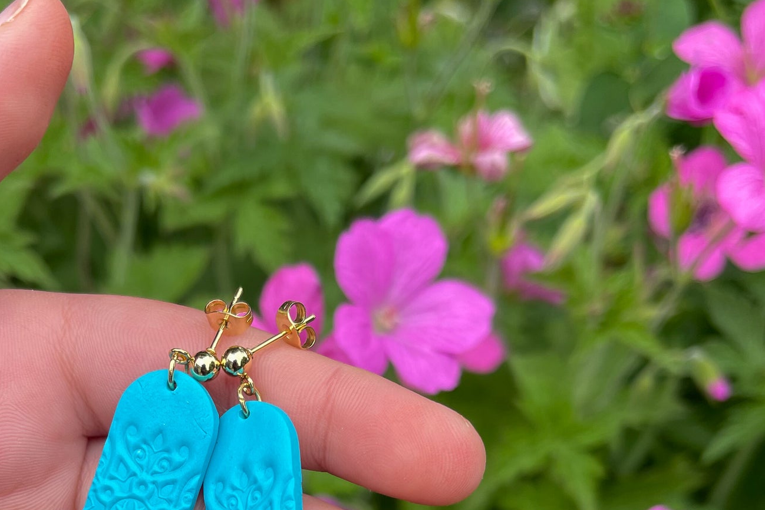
Teleop here, how wide is the pink flower seen at column 406, row 301 so I can set the jaws? Report lengths in cm.
3 cm

